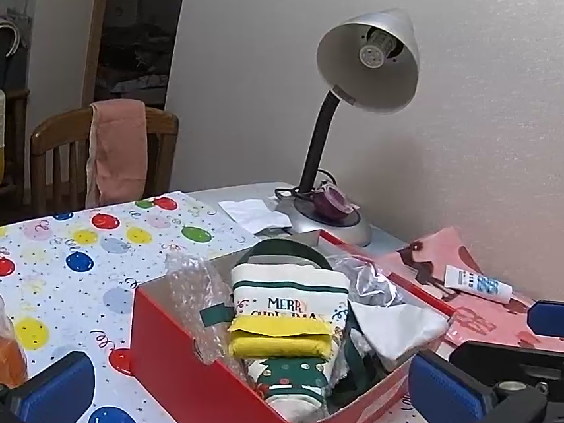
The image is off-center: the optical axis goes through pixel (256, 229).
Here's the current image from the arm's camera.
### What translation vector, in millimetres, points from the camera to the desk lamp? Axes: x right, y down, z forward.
(152, -233, 607)

